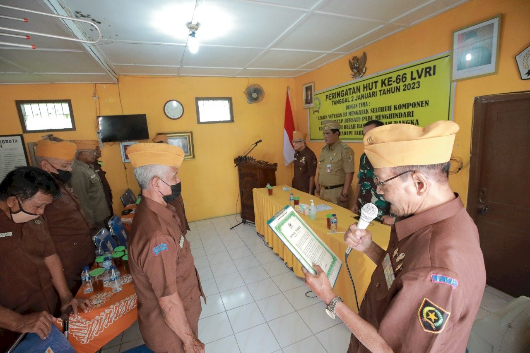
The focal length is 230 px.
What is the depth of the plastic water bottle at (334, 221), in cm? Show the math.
Endpoints: (334, 213), (334, 232)
Physical span ~ 17.8 cm
Span in pixels = 232 - 213 = 19 px
Distance from the camera = focal length * physical span / span in pixels = 230 * 17.8 / 19 = 215.5 cm
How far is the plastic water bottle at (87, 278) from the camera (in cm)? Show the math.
Endpoints: (84, 266), (88, 293)
Physical span ~ 19.8 cm
Span in pixels = sqrt((88 - 84)**2 + (293 - 266)**2) = 27 px
Distance from the camera = focal length * physical span / span in pixels = 230 * 19.8 / 27 = 168.7 cm
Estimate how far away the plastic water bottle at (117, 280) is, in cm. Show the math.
Endpoints: (112, 265), (118, 292)
Physical span ~ 20.1 cm
Span in pixels = sqrt((118 - 112)**2 + (292 - 265)**2) = 28 px
Distance from the camera = focal length * physical span / span in pixels = 230 * 20.1 / 28 = 165.1 cm
